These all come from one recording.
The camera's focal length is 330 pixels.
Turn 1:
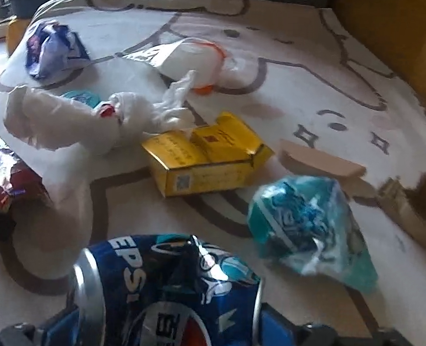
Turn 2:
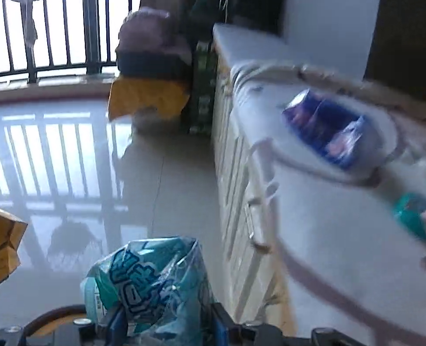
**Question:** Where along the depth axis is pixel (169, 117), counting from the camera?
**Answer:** about 143.2 cm

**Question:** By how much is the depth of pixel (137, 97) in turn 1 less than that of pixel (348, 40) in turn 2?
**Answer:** 32.7 cm

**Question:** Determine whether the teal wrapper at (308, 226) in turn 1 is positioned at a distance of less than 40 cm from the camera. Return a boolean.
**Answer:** true

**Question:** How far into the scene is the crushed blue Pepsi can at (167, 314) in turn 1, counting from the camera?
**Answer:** about 11.4 cm

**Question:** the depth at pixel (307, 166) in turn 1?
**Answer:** about 28.2 cm

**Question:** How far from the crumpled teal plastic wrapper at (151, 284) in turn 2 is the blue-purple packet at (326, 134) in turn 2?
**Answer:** about 26.2 cm

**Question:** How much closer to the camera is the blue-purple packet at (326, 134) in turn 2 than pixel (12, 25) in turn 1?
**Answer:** 88.0 cm

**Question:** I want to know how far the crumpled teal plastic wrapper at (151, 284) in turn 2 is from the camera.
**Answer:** about 12.1 cm

